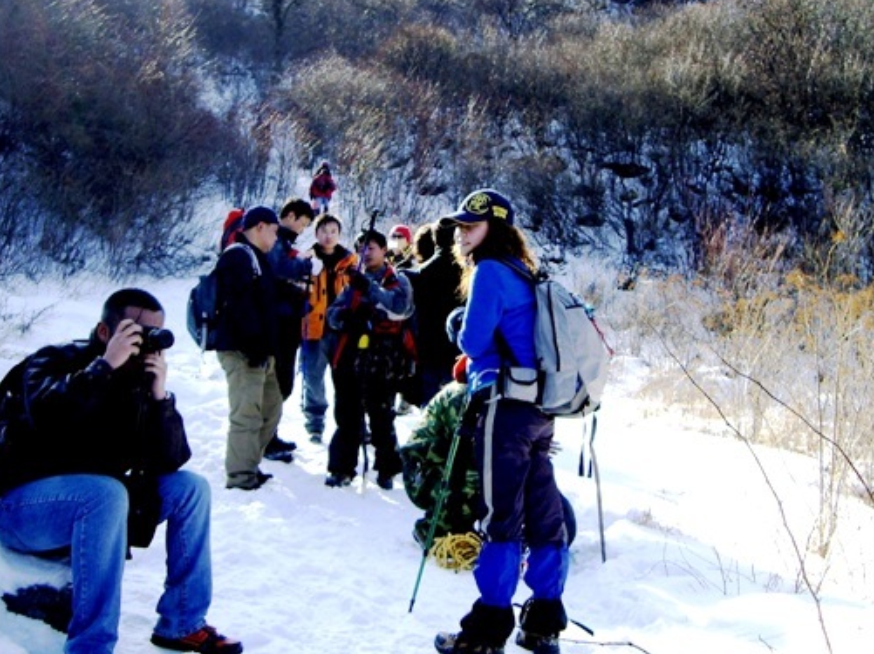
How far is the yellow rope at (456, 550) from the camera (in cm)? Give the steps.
Opposite edges: (430, 550), (480, 550)
Real span ≈ 26.7 cm
Span in pixels = 480 - 430 = 50 px
Focal length ≈ 830 px
Depth = focal length * real span / span in pixels = 830 * 26.7 / 50 = 443.2 cm
